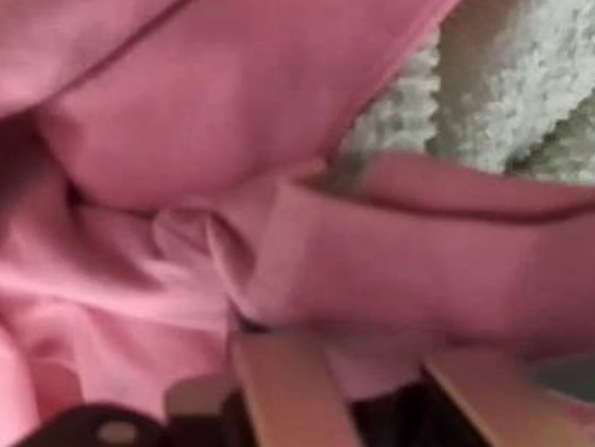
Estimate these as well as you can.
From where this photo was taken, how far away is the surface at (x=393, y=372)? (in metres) Approximately 0.145 metres.
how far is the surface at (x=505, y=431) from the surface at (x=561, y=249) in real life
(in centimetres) That's roughly 3.0 centimetres.
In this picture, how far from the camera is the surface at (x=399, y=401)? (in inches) 5.6 inches, roughly.
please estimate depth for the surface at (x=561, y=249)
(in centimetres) That's 14.3 centimetres.
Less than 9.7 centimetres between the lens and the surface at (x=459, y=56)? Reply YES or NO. NO
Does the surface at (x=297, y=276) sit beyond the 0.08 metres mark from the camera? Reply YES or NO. YES
